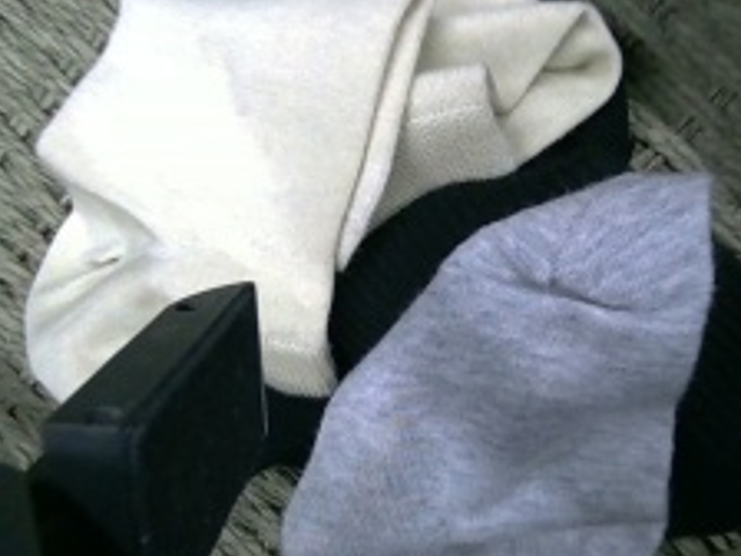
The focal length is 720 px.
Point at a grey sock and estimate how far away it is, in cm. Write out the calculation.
Position in the image: (481, 491)
Edge pixels: (363, 363), (672, 423)
Apparent size = sqrt((672 - 363)**2 + (423 - 363)**2) = 315 px
Physical size ~ 5.9 cm
Distance = focal length * physical size / apparent size = 720 * 5.9 / 315 = 13.5 cm
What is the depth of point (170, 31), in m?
0.16
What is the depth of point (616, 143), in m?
0.16
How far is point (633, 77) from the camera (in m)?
0.18
